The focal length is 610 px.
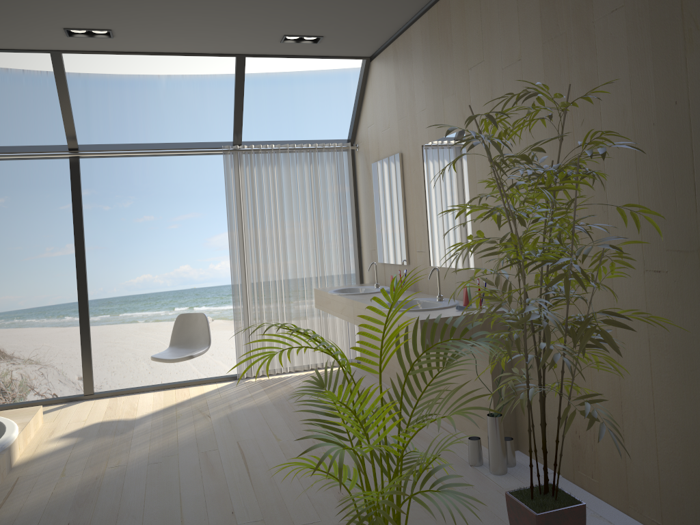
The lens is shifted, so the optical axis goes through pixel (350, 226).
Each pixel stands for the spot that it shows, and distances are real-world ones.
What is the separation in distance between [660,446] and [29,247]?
568 inches

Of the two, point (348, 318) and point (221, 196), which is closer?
point (348, 318)

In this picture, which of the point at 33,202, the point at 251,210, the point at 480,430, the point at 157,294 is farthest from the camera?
the point at 157,294

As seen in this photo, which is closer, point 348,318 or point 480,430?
point 480,430

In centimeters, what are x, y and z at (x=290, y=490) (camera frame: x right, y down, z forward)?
(-29, 131, 301)

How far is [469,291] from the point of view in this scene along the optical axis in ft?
11.8

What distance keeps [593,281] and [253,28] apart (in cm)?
309

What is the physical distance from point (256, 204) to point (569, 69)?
10.8 feet

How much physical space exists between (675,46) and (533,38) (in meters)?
0.89

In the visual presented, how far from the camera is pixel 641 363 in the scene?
7.91 feet

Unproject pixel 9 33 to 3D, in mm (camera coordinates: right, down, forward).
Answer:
(-2295, -1303, 4084)

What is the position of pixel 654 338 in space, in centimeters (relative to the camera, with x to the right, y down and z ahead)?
(118, 43, 234)

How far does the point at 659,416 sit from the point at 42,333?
14423 millimetres

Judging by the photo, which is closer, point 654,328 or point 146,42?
point 654,328

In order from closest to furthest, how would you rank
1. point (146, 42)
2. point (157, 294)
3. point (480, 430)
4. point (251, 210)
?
1. point (480, 430)
2. point (146, 42)
3. point (251, 210)
4. point (157, 294)

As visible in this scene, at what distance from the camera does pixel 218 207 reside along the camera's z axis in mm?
15452

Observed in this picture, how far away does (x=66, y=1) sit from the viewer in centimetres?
362

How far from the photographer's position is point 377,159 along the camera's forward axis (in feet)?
17.2

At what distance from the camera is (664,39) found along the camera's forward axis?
2.21 meters

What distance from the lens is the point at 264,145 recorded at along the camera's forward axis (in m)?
5.48

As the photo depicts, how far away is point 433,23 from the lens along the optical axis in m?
4.01

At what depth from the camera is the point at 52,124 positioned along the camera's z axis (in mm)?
14294

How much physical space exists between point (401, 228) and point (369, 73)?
4.87 ft
